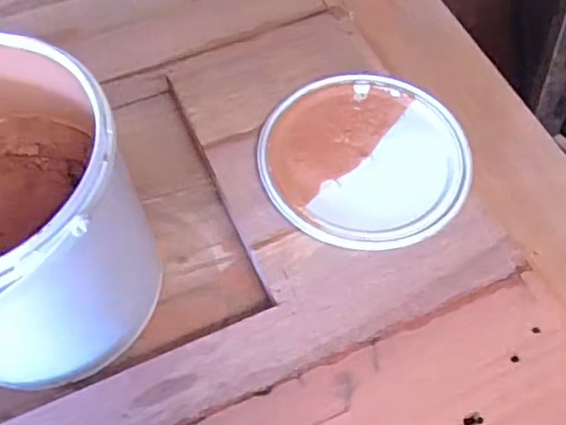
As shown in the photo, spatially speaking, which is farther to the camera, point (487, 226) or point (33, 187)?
point (487, 226)

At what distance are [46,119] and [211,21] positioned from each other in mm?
248

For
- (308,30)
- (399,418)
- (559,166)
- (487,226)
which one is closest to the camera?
(399,418)

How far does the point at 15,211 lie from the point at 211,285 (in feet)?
0.529

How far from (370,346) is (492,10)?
80.0cm

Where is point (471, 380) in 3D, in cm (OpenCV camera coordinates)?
(13.4, 11.9, 41.2)

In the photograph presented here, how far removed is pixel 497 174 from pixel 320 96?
0.176 meters

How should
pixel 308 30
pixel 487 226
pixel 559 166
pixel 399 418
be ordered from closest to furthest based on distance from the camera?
pixel 399 418, pixel 487 226, pixel 559 166, pixel 308 30

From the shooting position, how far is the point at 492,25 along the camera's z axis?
102.1cm

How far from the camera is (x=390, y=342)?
42.5cm

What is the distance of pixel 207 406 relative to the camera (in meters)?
0.403

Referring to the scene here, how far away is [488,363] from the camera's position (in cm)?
41.8

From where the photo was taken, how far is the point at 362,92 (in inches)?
21.21

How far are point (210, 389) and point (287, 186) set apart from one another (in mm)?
173

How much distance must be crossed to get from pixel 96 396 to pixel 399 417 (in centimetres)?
20.9

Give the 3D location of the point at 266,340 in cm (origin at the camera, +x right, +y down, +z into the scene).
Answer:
(-1.2, 9.3, 42.4)

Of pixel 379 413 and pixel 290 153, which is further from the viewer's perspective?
pixel 290 153

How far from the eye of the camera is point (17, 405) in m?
0.447

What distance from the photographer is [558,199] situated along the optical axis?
51.0 cm

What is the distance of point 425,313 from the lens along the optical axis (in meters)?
0.437

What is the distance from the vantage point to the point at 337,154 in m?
0.506

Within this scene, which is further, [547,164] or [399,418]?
[547,164]

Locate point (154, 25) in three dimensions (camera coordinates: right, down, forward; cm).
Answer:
(-13.6, -19.8, 61.5)
